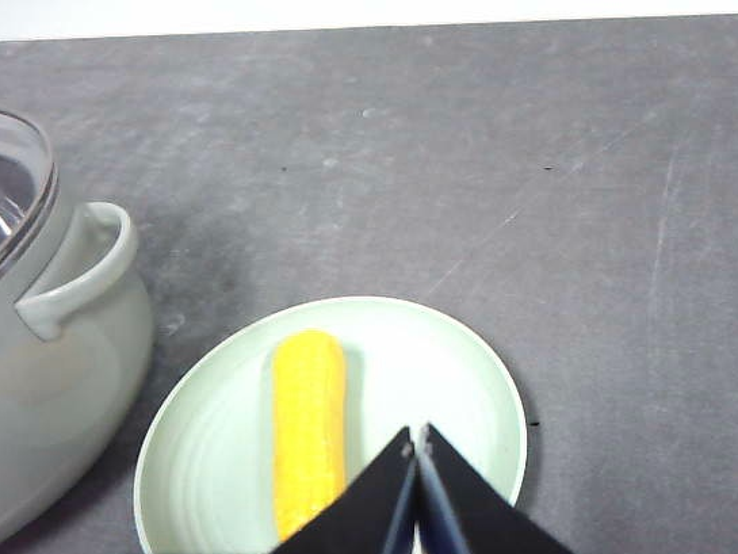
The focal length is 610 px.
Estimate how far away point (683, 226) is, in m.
0.43
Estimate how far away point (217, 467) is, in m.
0.34
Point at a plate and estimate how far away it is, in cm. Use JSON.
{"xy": [475, 386], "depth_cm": 34.7}
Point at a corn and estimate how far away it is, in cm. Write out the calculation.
Location: (309, 427)
Endpoints: (272, 435), (344, 435)
Apparent size = 344 − 272 = 72 px
True size ≈ 3.6 cm
Depth = focal length × true size ÷ apparent size = 610 × 3.6 ÷ 72 = 30.5 cm
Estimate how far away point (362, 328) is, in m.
0.38
